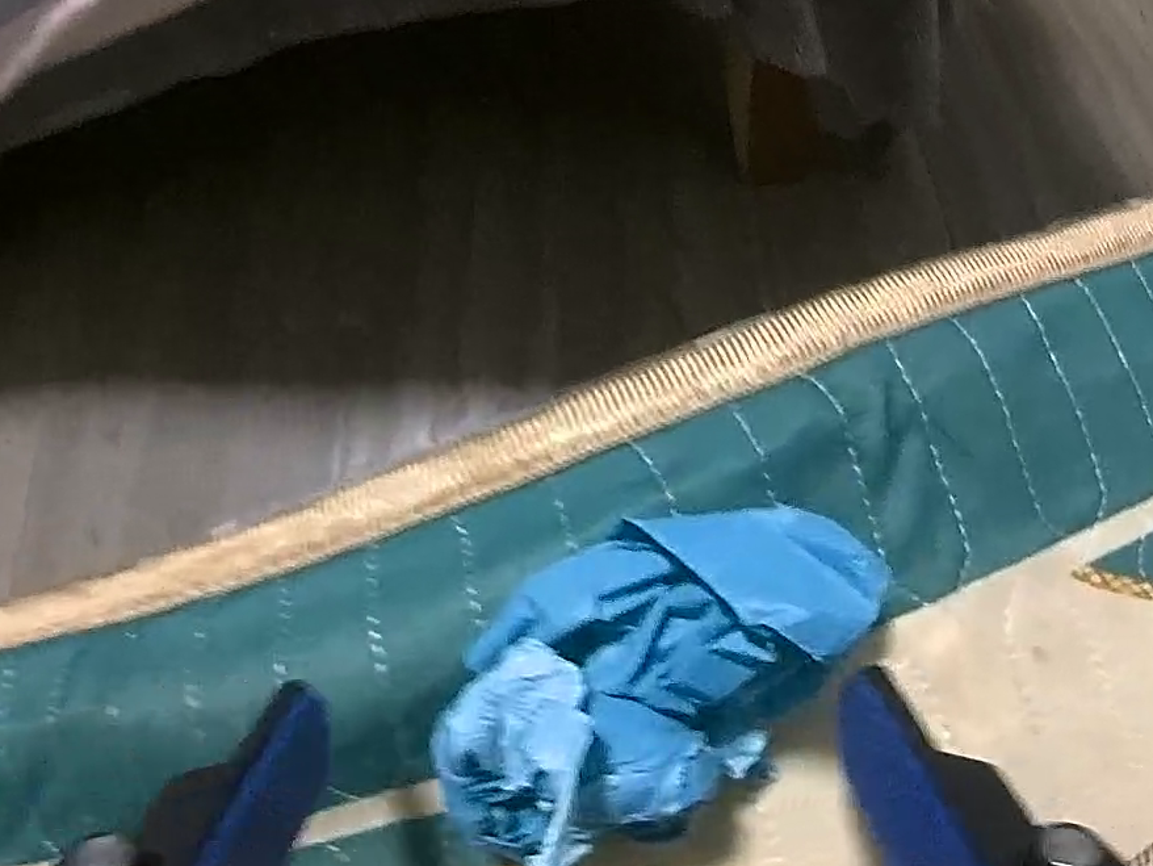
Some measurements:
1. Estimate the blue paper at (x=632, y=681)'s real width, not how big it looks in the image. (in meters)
0.043 meters
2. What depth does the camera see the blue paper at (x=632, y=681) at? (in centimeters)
12.0 centimeters
